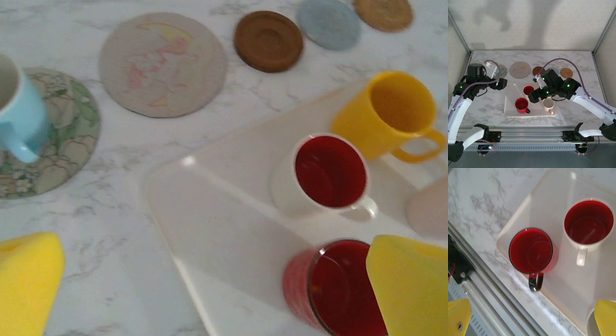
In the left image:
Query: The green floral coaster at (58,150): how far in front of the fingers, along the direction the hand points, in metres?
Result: 0.252m.
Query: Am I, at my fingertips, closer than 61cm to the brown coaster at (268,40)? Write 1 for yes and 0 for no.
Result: 1
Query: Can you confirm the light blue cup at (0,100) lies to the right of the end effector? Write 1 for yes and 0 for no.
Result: 0
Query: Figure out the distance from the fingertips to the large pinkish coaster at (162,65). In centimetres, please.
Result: 37.5cm.
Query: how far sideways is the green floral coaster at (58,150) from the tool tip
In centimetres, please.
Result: Left 19.4cm.
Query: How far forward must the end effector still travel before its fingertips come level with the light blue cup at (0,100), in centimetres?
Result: 24.1cm.
